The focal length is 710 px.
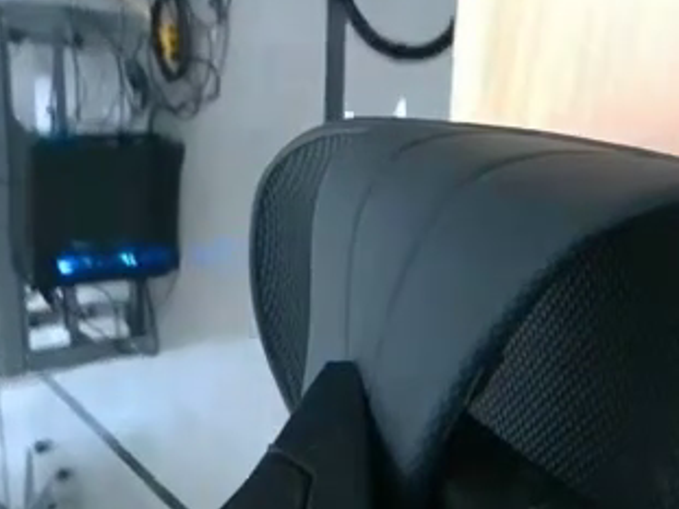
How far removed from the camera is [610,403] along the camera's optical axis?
14.2 cm

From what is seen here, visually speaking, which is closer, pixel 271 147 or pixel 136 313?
pixel 271 147

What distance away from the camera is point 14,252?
7.281ft

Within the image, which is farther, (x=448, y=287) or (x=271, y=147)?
(x=271, y=147)

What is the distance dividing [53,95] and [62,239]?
633mm

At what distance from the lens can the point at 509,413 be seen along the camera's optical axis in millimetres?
146

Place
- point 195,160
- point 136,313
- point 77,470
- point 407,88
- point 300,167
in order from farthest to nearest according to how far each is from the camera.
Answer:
1. point 77,470
2. point 136,313
3. point 195,160
4. point 407,88
5. point 300,167

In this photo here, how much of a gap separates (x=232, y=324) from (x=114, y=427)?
1.268 metres

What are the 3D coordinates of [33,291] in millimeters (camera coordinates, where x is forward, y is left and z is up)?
(2220, 975, -119)

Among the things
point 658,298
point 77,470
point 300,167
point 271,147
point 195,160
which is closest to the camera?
point 658,298

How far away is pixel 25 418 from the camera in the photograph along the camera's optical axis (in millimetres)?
4250

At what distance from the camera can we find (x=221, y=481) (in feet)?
7.948

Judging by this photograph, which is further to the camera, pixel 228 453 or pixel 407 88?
pixel 228 453

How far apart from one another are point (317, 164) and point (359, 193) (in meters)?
0.038

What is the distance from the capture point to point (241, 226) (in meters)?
2.153

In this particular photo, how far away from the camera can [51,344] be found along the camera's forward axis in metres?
2.650

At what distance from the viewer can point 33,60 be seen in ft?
8.185

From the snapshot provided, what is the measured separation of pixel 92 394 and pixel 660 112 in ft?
11.427

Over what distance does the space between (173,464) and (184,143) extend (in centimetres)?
125.1

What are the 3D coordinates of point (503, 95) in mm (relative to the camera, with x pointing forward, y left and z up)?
(230, -52, 51)

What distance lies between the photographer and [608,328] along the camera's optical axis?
14.1 centimetres

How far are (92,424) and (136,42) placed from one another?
1888mm

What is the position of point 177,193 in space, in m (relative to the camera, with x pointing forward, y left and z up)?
(2.450, 0.562, 0.210)
